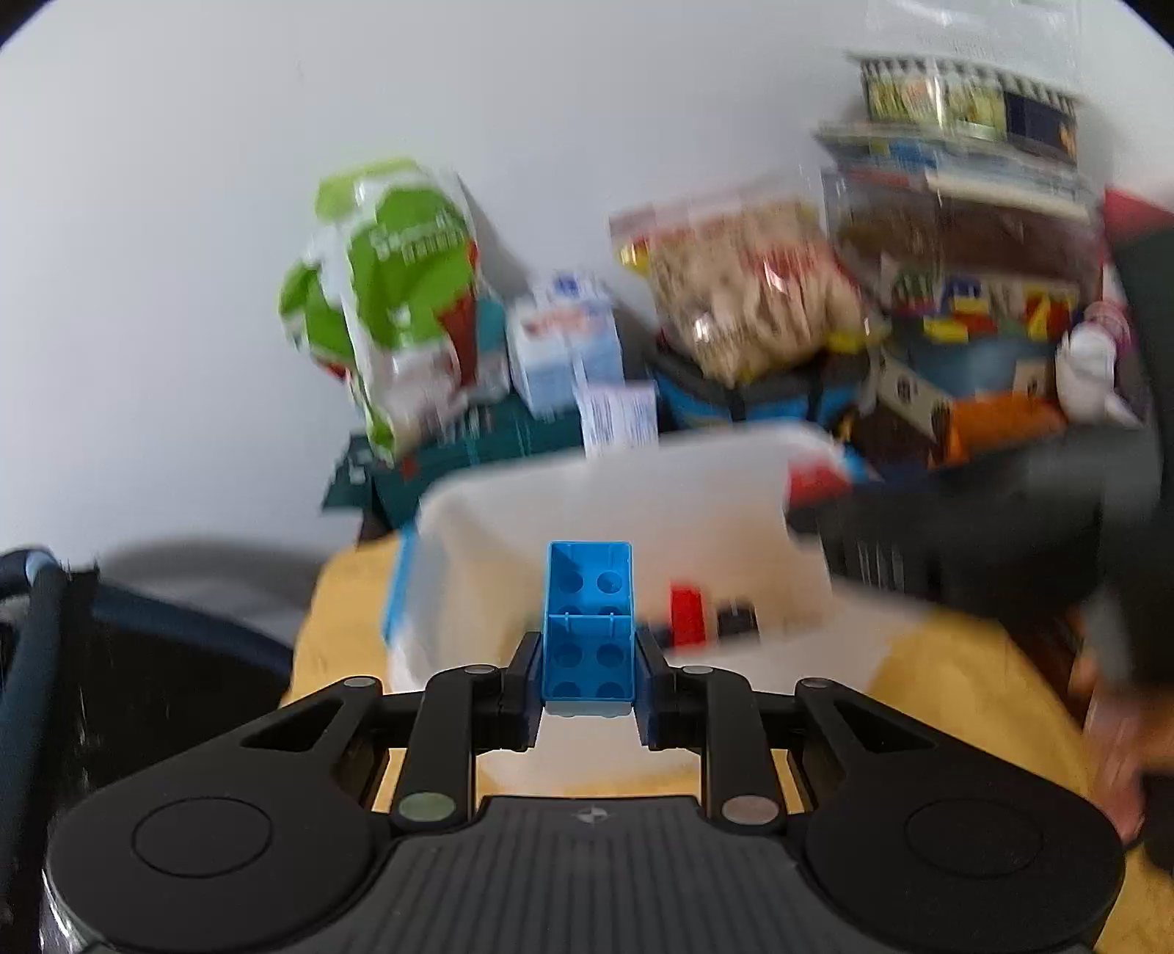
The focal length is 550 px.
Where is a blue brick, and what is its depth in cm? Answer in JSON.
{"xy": [588, 624], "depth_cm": 13.3}
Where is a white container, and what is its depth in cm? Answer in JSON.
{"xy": [513, 514], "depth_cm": 35.6}
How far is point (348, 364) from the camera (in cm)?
52.0
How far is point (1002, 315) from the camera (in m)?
0.43
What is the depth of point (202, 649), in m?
0.57
